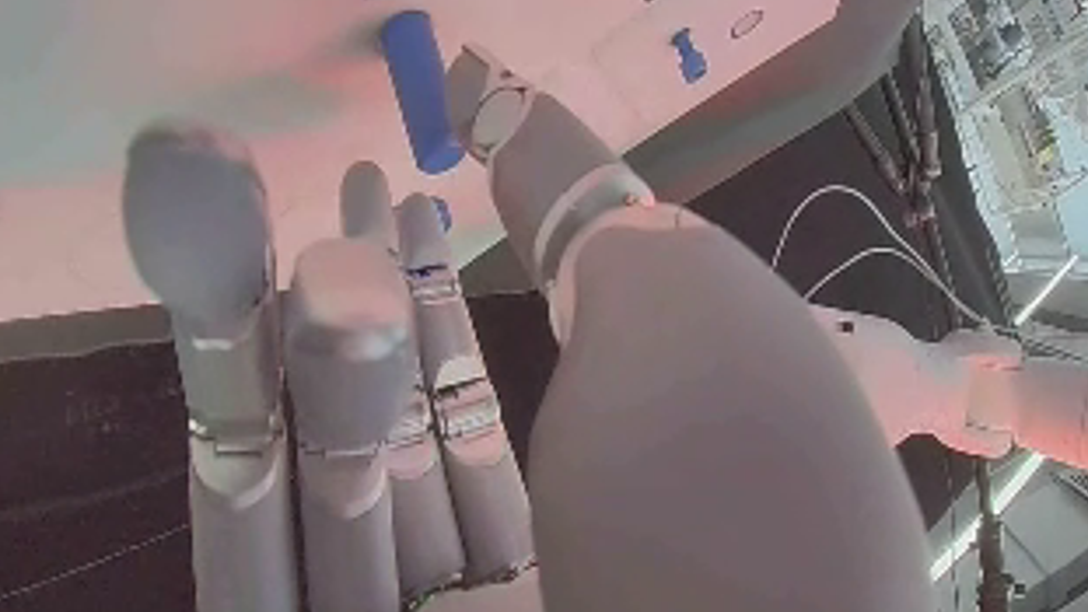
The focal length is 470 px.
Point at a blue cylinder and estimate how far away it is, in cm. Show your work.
Position in the image: (411, 40)
Endpoints: (401, 12), (444, 170)
Apparent size = sqrt((444 - 401)^2 + (170 - 12)^2) = 164 px
Physical size: about 4.3 cm
Depth = focal length * physical size / apparent size = 470 * 4.3 / 164 = 12.3 cm
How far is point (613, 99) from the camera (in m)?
0.263
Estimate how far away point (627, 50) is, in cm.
21.8
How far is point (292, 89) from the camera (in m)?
0.135
